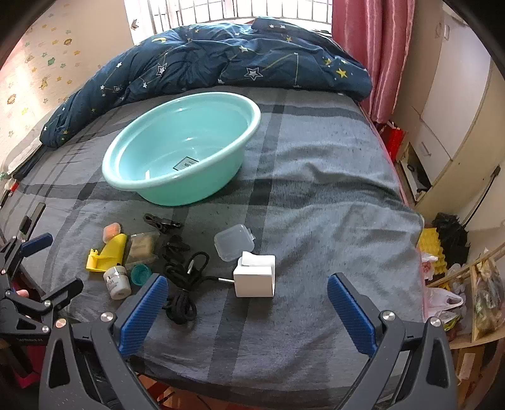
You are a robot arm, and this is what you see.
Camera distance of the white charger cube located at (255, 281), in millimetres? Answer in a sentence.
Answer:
The distance between the lens and the white charger cube located at (255, 281) is 187mm.
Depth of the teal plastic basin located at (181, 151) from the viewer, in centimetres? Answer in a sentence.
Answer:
The distance between the lens and the teal plastic basin located at (181, 151) is 37.3cm.
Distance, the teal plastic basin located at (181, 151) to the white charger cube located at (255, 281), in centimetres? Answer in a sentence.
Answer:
As the crow flies, the teal plastic basin located at (181, 151) to the white charger cube located at (255, 281) is 31.3cm.
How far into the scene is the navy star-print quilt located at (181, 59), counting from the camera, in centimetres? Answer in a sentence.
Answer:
Along the camera's viewing axis, the navy star-print quilt located at (181, 59) is 46.9cm out.
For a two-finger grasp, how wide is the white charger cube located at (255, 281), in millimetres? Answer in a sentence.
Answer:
In reality, the white charger cube located at (255, 281) is 40mm wide.
